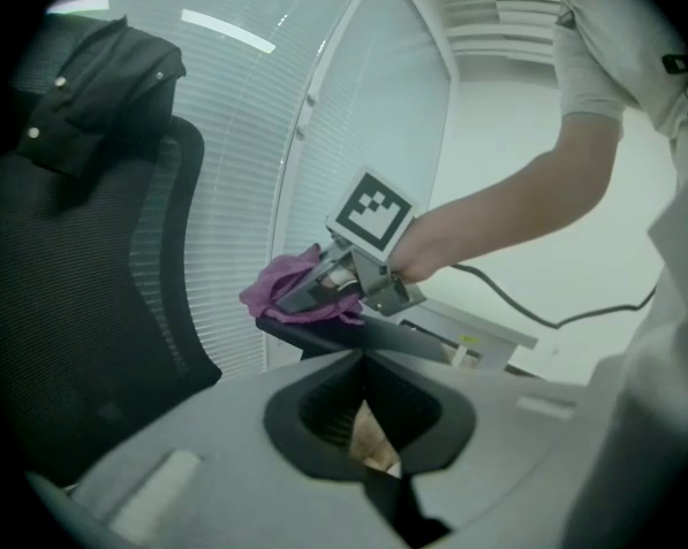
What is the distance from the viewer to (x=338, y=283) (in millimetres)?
183

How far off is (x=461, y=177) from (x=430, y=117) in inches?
19.24

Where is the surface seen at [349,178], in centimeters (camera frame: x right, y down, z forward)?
(1.9, -35.4, 59.1)

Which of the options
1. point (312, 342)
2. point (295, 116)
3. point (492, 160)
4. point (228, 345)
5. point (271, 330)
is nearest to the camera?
point (312, 342)

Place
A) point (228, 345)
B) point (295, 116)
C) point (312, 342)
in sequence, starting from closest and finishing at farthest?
1. point (312, 342)
2. point (295, 116)
3. point (228, 345)

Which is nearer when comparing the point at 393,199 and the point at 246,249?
the point at 393,199

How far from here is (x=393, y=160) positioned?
2.368 ft

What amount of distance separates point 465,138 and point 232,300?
1.76 m

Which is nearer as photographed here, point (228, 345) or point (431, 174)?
point (228, 345)

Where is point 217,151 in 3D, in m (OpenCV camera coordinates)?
(-0.291, -0.274, 0.294)

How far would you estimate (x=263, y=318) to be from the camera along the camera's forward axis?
8.48 inches

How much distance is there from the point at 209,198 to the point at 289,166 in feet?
0.72

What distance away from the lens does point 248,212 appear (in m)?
0.41

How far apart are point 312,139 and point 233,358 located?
73.7cm

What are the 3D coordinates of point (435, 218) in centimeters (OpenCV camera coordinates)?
(8.8, -5.5, 15.1)

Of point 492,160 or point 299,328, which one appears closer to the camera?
point 299,328

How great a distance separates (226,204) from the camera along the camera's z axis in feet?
1.18

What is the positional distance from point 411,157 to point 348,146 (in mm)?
513

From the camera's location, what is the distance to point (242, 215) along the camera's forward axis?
39.9 cm

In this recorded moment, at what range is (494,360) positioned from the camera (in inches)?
11.35

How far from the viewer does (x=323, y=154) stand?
481mm

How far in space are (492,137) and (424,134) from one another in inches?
25.55

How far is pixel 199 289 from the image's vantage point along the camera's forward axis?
377 millimetres
